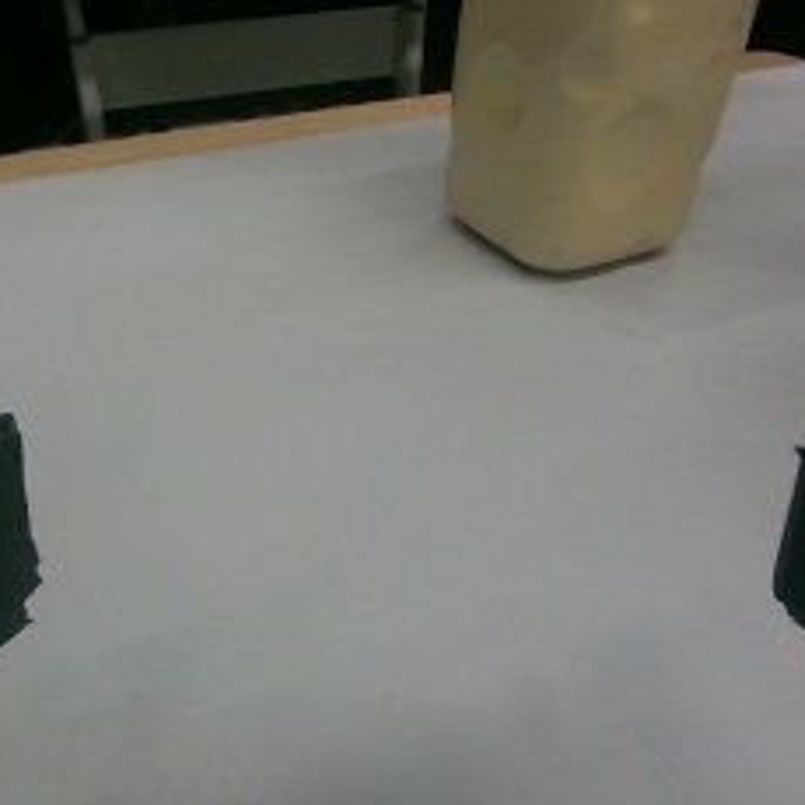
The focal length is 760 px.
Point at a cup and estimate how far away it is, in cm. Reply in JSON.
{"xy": [589, 120], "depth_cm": 25.6}
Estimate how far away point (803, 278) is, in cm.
30.5
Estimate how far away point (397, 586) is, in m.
0.185
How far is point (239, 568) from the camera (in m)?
0.189
